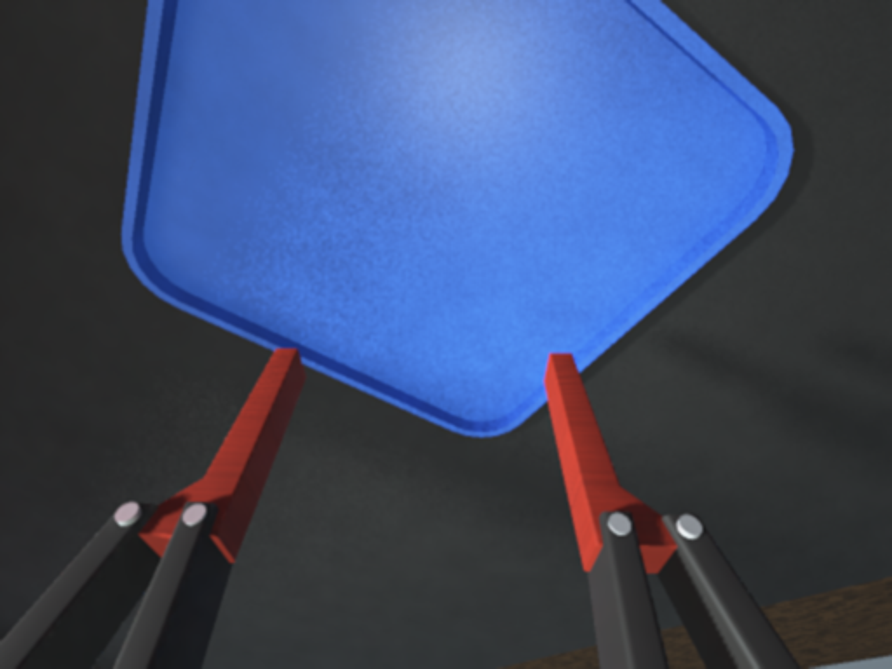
- How far do the arm's fingertips sit from the tray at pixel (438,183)? (in millimetres) Just the number.
= 132
- what's the forward distance to the spot at pixel (521,32) from the fingertips along the approach axis
(in millimetres) Just the number.
= 131
- how much to nudge the hand left or right for the spot at pixel (91,277)
(in millimetres) Just the number. Use signs: + is right.
= -243
